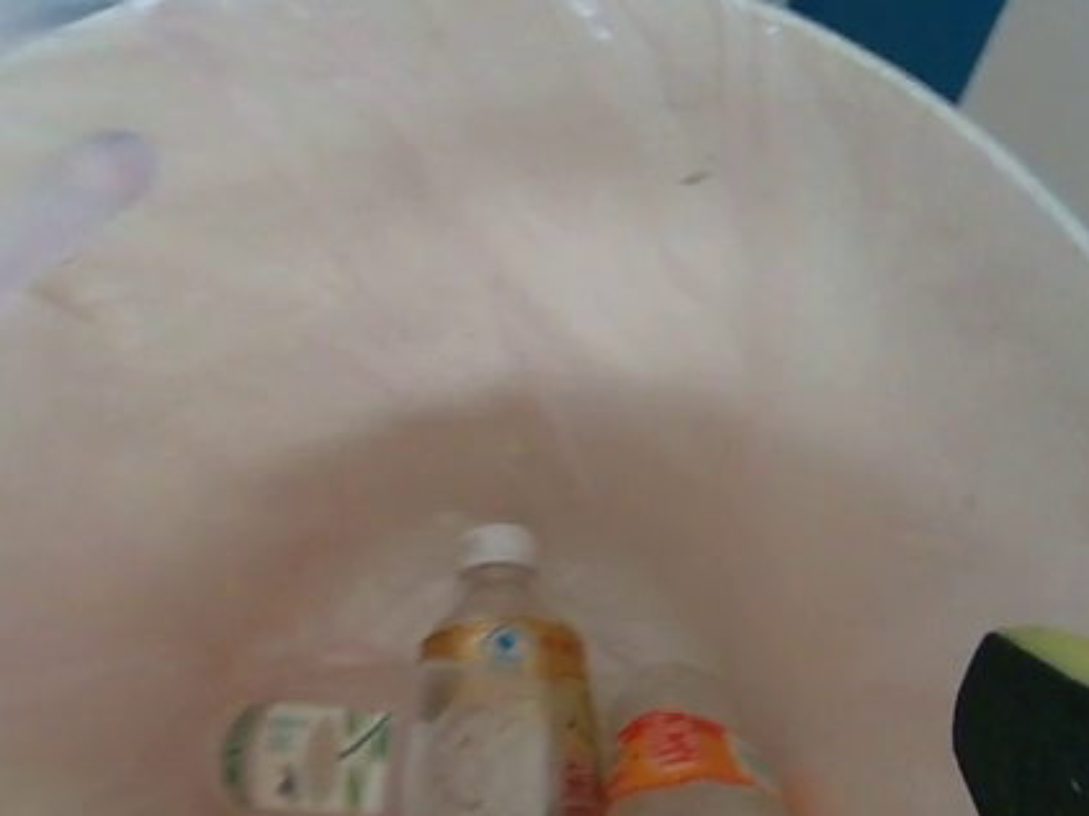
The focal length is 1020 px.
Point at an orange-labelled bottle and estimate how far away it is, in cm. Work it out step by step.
Pixel: (686, 768)
Edge pixels: (608, 795), (778, 795)
Size in pixels = 778 − 608 = 170 px
Physical size ≈ 5.2 cm
Distance = focal length × physical size / size in pixels = 1020 × 5.2 / 170 = 31.2 cm
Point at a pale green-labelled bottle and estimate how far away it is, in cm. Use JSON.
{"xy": [305, 752], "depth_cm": 31.1}
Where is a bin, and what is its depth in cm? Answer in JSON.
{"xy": [405, 284], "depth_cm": 29.9}
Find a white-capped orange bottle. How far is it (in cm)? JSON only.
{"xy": [498, 724], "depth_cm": 31.1}
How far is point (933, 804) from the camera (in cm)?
24.0
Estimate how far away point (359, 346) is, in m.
0.319
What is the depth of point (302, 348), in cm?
31.3
